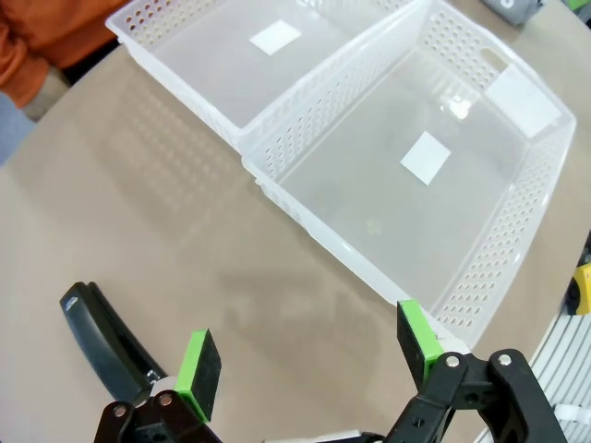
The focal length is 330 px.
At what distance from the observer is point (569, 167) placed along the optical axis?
33.0cm

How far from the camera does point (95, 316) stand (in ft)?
0.76

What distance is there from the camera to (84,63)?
16.72 inches

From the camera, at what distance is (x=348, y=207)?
0.976 ft

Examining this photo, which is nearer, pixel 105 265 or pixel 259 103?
pixel 105 265

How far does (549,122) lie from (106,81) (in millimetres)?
509

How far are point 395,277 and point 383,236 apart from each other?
3.8 cm

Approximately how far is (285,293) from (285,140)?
12.6cm

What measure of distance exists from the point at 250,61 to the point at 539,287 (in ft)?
1.31

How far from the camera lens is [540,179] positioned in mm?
263

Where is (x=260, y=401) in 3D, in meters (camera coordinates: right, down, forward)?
(-0.030, 0.150, 0.259)

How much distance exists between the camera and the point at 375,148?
0.31m

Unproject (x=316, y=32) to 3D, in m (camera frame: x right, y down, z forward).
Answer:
(0.023, -0.223, 0.342)

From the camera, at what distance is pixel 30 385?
0.24m

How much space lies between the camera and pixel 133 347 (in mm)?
254

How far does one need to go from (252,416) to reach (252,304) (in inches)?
3.95

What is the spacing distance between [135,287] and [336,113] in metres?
0.25

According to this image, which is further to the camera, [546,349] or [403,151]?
[546,349]

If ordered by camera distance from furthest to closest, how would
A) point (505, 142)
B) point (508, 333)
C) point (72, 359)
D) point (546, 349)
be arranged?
point (546, 349) → point (505, 142) → point (508, 333) → point (72, 359)

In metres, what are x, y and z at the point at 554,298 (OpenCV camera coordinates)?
(0.290, 0.081, 0.291)

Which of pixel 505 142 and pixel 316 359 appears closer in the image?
pixel 316 359

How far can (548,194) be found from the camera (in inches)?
9.25

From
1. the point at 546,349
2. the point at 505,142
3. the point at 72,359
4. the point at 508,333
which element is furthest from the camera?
the point at 546,349
